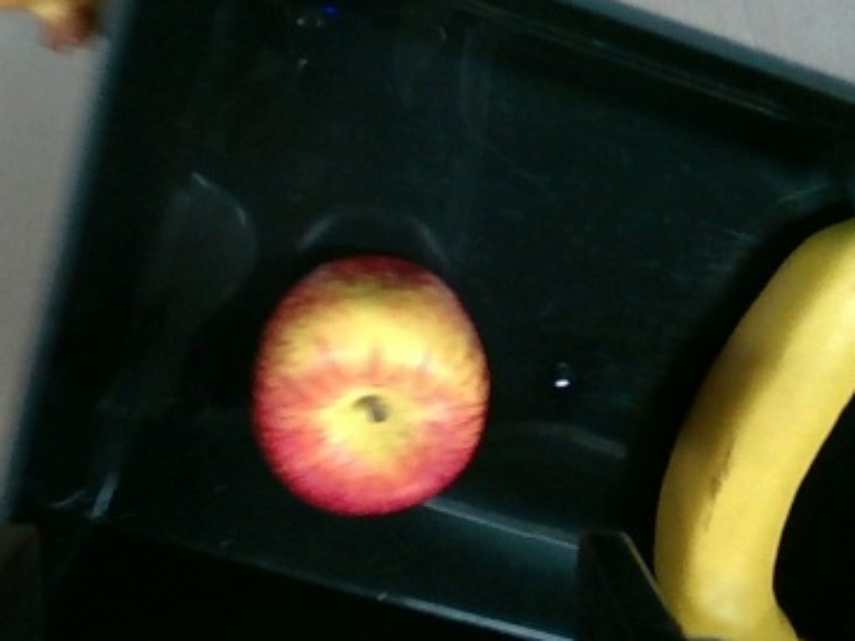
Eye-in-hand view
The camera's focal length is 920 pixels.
- If the robot visits the apple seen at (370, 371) first and then the banana, which way does it travel between them, left or right?
A: right
B: left
- A: right
- A point further along the ray from the banana past the apple lies on which side of the apple, left or right?
A: right
B: left
- B: left
